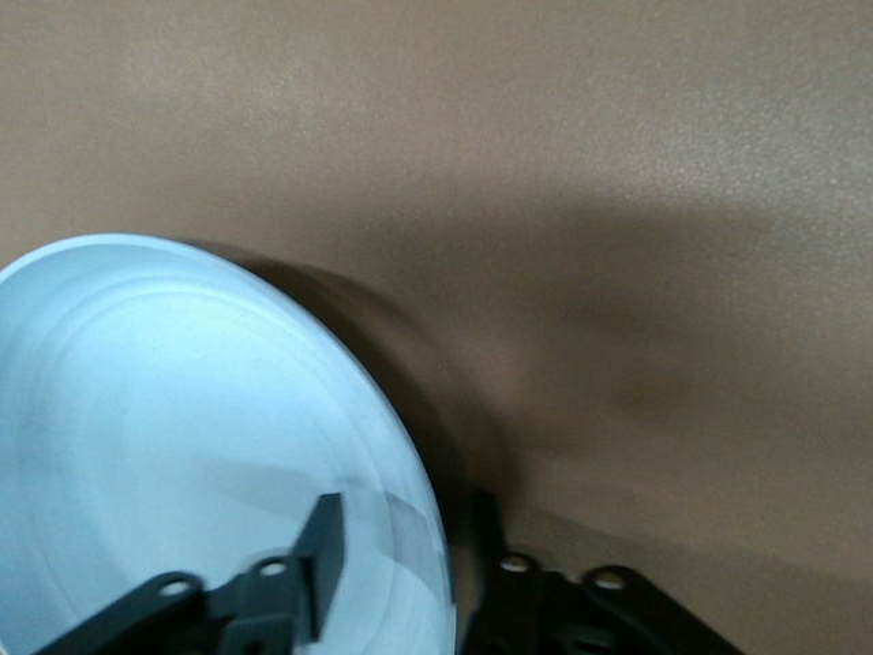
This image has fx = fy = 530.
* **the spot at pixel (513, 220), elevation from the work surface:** 0.00 m
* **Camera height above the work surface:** 0.14 m
